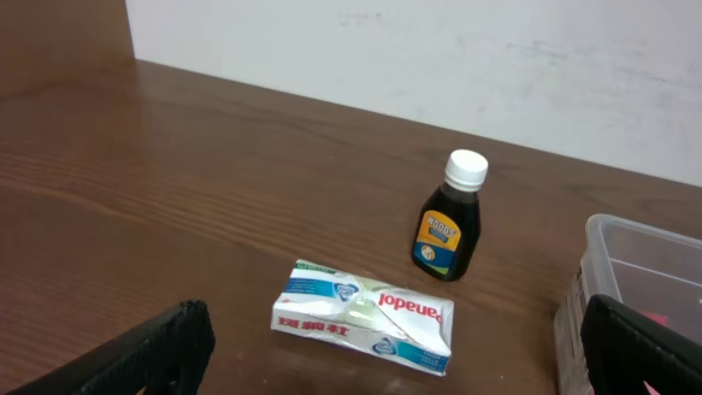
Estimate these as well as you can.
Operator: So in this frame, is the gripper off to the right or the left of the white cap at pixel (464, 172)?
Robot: left
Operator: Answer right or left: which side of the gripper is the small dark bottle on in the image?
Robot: right
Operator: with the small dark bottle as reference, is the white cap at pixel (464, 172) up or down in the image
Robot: up
